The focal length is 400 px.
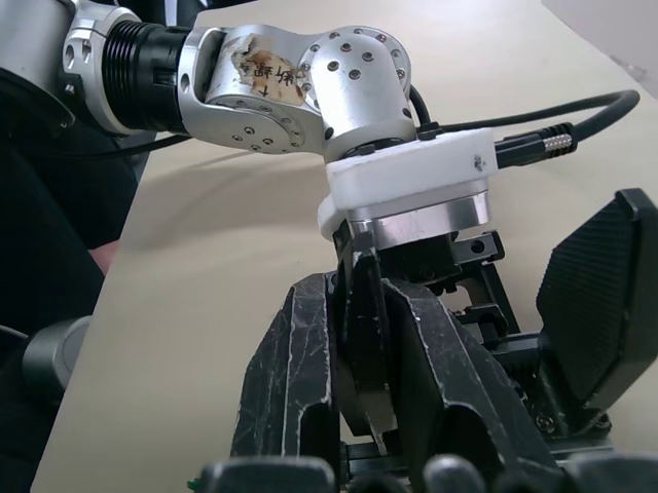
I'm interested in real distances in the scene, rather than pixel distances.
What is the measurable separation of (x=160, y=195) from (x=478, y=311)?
0.782ft

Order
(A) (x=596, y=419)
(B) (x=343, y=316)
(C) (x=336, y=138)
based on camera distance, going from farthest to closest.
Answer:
(C) (x=336, y=138), (A) (x=596, y=419), (B) (x=343, y=316)

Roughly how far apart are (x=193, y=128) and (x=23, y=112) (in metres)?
0.092

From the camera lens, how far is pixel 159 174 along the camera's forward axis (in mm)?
306

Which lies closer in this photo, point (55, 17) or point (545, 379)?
point (545, 379)

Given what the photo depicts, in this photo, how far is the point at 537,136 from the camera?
11.8 cm

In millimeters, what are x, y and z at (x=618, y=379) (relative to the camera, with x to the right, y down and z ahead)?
(61, 29, 84)

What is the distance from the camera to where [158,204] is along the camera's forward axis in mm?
282

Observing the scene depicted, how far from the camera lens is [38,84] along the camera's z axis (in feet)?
0.666

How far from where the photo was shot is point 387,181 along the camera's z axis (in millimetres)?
107

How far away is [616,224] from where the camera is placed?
0.238 feet

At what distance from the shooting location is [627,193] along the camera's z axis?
0.070m

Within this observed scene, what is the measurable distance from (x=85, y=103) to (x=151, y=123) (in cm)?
3.4

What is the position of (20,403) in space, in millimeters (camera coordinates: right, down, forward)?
(-251, 130, 324)

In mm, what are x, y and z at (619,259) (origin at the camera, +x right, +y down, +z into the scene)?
(53, 3, 73)

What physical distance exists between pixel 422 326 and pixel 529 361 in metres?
0.067

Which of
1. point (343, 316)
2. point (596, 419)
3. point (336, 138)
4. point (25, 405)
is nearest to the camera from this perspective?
point (343, 316)

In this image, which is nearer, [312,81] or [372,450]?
[372,450]

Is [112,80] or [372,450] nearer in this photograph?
[372,450]

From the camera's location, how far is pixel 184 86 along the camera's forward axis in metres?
0.201

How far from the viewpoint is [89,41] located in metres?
0.197

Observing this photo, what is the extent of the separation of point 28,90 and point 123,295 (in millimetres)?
118

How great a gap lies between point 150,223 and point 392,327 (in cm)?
23.2
